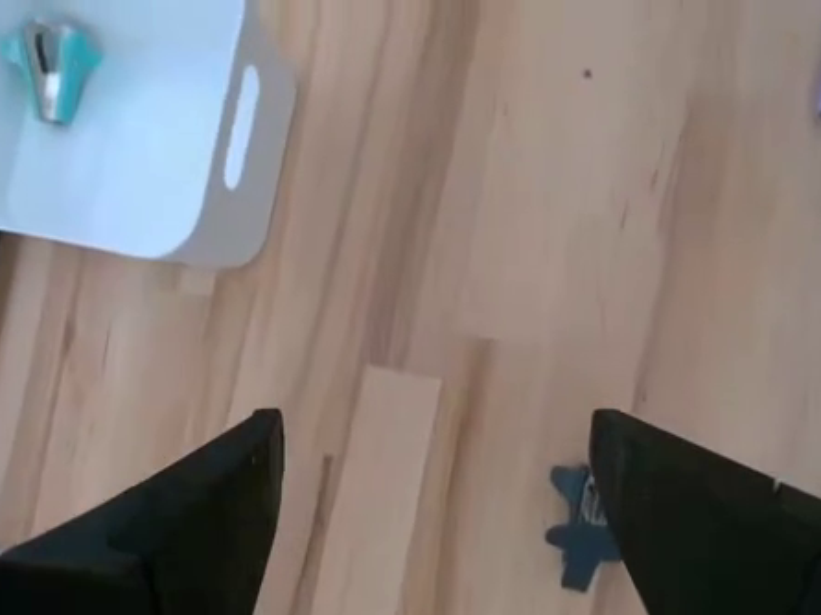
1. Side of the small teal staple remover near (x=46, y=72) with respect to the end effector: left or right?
left
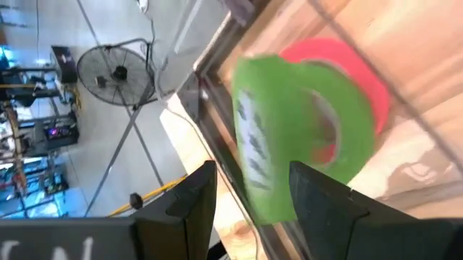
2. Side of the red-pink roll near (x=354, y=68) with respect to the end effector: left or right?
right
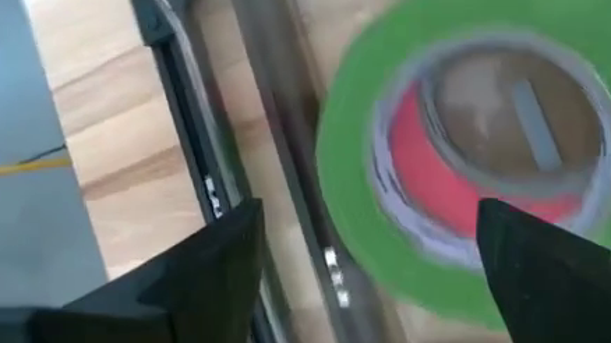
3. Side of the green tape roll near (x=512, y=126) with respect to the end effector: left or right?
right
